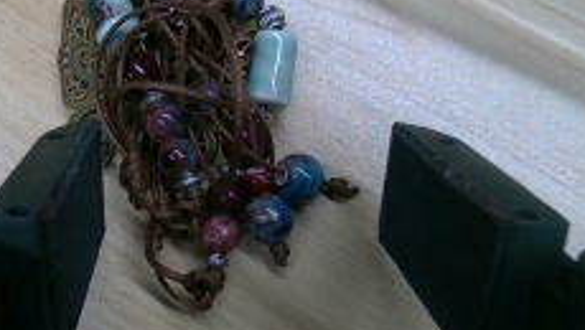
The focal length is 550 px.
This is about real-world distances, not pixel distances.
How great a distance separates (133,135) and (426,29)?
6.9 centimetres

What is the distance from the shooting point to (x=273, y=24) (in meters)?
0.115

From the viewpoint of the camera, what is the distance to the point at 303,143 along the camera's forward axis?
4.72 inches

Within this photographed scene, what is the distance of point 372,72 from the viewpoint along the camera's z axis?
0.409 feet

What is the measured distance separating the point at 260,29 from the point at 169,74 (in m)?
0.022

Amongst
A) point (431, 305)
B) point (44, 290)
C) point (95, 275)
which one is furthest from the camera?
point (95, 275)

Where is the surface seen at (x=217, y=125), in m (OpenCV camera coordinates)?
(-0.015, -0.008, 0.108)

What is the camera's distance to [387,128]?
0.122m

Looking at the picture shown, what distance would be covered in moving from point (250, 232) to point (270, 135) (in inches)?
0.78

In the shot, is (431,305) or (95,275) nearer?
(431,305)

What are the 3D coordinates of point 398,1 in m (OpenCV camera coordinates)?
(0.023, -0.037, 0.129)

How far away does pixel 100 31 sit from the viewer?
0.107 metres

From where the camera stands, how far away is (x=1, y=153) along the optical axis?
0.367ft

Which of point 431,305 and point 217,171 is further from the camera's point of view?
point 217,171

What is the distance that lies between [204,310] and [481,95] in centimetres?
7.4

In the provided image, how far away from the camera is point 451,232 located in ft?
0.267

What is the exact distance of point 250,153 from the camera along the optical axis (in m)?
0.108
